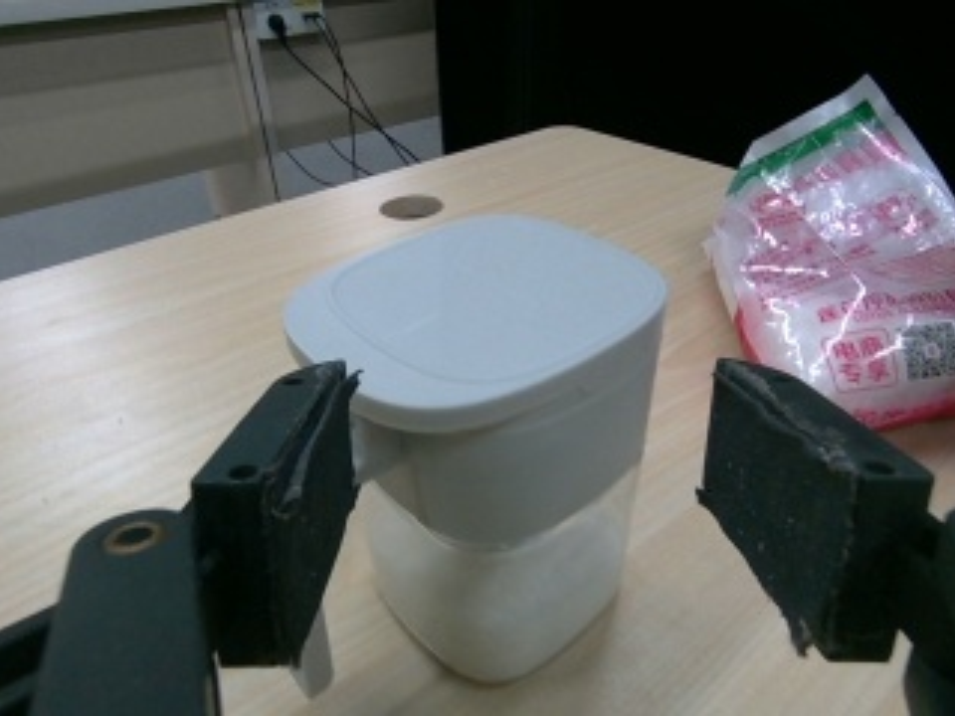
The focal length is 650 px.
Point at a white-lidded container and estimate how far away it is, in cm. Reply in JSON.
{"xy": [487, 434], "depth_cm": 13.6}
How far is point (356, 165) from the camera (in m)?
1.839
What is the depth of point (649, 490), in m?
0.258
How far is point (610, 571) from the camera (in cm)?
20.0
